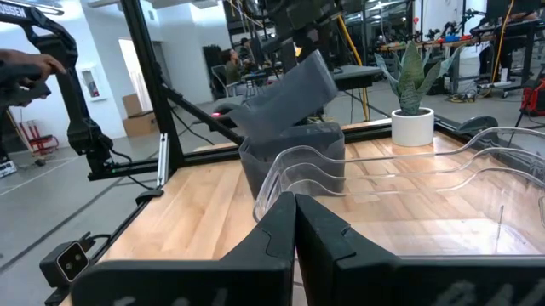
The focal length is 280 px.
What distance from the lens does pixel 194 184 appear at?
668 millimetres

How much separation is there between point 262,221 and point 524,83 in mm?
4904

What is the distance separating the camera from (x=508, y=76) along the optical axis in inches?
152.30

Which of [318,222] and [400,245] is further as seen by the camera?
[400,245]

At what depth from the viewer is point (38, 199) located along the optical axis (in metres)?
2.986

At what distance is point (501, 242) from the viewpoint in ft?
1.134

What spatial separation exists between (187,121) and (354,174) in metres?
0.545

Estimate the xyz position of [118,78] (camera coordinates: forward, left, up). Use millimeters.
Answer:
(4947, 2747, 1371)

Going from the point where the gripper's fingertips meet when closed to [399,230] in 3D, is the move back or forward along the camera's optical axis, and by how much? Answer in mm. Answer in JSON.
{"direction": "forward", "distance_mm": 285}

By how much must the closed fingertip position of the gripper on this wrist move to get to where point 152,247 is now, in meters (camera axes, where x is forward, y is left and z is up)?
(0.345, 0.207, -0.136)

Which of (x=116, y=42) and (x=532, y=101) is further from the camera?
(x=116, y=42)

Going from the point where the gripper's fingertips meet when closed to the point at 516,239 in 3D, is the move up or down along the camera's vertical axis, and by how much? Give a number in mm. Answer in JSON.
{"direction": "down", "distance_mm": 90}

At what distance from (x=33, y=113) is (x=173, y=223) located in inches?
207.46

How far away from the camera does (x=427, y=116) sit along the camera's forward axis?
656mm

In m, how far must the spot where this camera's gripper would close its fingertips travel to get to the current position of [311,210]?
0.023

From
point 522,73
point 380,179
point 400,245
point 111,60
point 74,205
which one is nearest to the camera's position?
point 400,245

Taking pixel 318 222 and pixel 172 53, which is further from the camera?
pixel 172 53

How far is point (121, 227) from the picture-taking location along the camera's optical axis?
1.744 ft

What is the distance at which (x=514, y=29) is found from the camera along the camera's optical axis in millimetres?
3657

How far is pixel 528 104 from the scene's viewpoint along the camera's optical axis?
3066mm

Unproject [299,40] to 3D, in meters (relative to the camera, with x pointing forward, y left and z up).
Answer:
(0.475, -0.049, 0.197)

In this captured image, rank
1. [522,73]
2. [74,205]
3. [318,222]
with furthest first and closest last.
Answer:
[522,73] > [74,205] > [318,222]

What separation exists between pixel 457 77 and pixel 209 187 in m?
4.604

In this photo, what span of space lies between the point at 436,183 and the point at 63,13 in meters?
5.655

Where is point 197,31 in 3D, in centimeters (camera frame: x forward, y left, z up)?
(494.5, 132.9, 222.6)

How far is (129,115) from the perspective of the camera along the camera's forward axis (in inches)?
195.30

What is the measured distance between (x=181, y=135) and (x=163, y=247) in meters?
0.472
